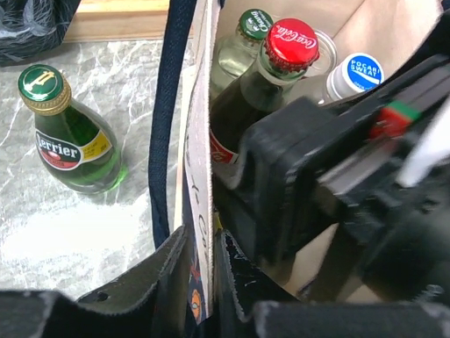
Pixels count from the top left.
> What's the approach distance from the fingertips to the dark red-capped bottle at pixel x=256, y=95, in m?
0.094 meters
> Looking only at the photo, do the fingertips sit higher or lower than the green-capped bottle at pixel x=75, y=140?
Lower
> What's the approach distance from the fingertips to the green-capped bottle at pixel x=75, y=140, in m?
0.109 meters
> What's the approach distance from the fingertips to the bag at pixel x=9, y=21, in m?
0.259 meters
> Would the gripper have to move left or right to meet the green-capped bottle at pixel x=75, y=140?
Left
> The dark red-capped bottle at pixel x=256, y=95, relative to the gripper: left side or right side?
Right
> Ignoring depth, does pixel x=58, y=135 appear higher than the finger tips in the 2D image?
Yes
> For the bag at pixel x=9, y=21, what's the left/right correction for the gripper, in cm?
20.2 centimeters to the left
